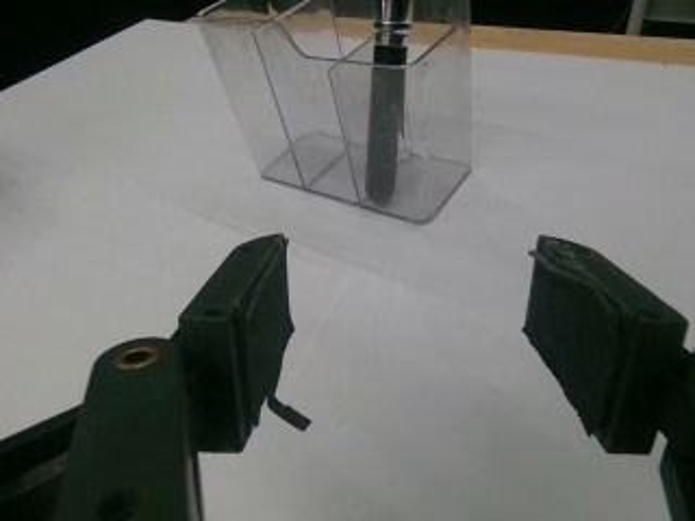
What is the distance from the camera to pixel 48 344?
0.788 feet

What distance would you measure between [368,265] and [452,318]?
53 millimetres

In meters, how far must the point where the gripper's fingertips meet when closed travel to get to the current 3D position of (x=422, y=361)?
0.087

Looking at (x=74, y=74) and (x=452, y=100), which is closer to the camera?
(x=452, y=100)

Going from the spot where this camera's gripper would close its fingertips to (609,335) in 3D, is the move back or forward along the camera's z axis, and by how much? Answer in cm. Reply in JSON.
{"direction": "back", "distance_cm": 3.8}

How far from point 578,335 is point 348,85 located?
16.0 cm

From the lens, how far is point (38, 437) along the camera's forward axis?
66 millimetres

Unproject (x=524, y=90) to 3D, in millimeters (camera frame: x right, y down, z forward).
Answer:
(125, -120, 326)

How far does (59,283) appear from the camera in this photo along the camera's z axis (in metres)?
0.272

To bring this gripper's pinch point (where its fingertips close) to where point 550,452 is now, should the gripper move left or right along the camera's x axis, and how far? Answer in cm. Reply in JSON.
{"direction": "right", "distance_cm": 5.4}

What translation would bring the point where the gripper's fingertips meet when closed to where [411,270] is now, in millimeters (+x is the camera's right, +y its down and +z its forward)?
(16, -4, 115)

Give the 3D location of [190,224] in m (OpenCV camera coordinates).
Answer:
(-0.094, -0.021, 0.288)

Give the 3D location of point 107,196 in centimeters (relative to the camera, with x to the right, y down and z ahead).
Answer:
(-16.3, -4.4, 32.9)

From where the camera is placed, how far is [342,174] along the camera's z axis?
0.255 m

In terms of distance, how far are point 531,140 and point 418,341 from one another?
16.0 cm

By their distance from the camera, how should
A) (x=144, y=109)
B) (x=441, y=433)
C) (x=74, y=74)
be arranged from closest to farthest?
(x=441, y=433) → (x=144, y=109) → (x=74, y=74)

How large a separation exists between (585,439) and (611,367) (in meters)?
0.100

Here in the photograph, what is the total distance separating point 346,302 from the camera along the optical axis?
22.0cm

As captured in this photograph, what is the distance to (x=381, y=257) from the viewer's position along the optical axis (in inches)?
9.30

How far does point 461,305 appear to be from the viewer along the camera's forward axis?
0.676 feet

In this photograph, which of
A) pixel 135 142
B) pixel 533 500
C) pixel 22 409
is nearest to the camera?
pixel 533 500

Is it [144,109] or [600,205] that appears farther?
[144,109]

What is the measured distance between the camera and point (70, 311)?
0.830ft

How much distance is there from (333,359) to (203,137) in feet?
0.777

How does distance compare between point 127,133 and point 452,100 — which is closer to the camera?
point 452,100

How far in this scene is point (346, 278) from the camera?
0.757 ft

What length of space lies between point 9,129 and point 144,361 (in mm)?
484
